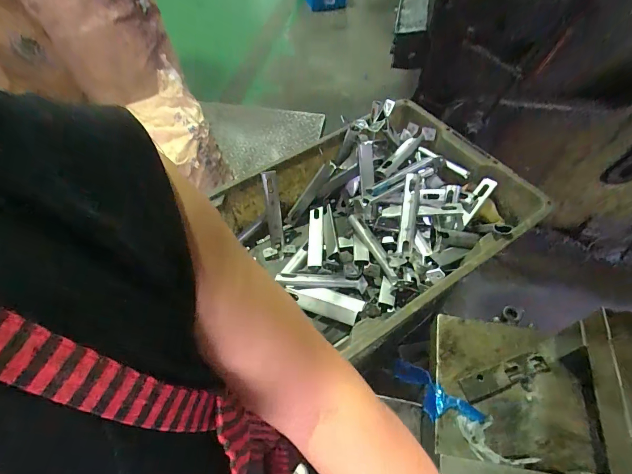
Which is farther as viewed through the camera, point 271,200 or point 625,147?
point 625,147

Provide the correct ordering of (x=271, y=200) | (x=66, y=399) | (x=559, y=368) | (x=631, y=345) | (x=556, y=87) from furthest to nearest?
1. (x=556, y=87)
2. (x=271, y=200)
3. (x=559, y=368)
4. (x=631, y=345)
5. (x=66, y=399)

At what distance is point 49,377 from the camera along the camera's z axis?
134 mm

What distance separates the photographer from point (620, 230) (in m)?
1.358

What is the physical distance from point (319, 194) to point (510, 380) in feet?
1.628

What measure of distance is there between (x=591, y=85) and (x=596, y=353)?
98.6cm

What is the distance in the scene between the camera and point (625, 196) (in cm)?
126.7

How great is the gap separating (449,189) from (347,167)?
0.713ft

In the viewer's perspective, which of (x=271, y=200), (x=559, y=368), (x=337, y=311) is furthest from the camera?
(x=271, y=200)

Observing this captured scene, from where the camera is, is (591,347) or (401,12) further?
(401,12)

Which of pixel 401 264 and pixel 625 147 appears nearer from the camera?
pixel 401 264

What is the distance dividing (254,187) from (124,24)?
753 mm

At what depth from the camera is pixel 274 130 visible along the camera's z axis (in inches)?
58.55

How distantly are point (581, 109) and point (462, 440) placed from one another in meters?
1.143

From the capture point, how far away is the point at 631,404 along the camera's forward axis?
1.095 feet

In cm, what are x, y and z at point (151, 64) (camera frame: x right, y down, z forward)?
(-52.8, -55.3, 110.5)

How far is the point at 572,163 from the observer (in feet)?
4.063

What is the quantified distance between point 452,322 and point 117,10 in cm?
118.3

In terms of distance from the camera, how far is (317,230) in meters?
0.754

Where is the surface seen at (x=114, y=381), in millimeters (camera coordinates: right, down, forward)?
(-88, 63, 150)

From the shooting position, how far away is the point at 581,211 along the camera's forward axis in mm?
1355

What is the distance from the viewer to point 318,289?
2.169 ft

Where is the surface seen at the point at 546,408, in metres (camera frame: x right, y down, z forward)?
(0.277, 0.206, 0.414)
